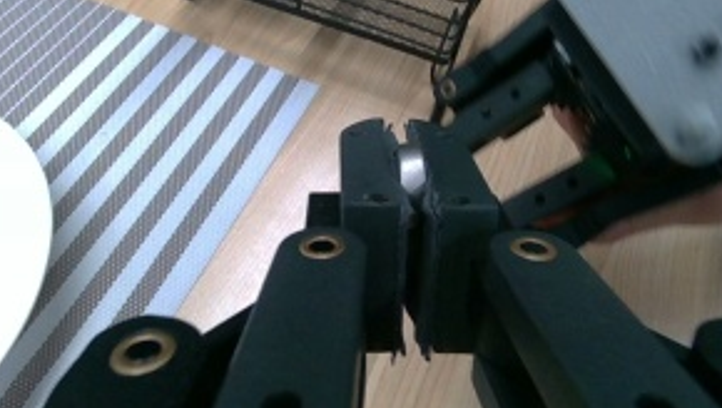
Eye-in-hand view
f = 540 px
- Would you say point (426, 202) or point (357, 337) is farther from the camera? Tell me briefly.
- As for point (426, 202) and point (357, 337), the farther away is point (426, 202).
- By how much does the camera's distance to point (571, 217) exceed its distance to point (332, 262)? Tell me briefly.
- Relative to point (332, 262), point (571, 217) is further back by 89 mm.
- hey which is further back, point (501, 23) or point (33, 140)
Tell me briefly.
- Measured from the camera, the farther of point (501, 23) and point (33, 140) is point (501, 23).
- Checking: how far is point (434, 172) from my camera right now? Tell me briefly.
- Point (434, 172) sits 92 mm from the camera.
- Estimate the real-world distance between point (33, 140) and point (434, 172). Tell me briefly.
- Between point (33, 140) and point (434, 172), the distance is 309 mm.
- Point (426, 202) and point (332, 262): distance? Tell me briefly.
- Point (426, 202) and point (332, 262) are 24 mm apart.
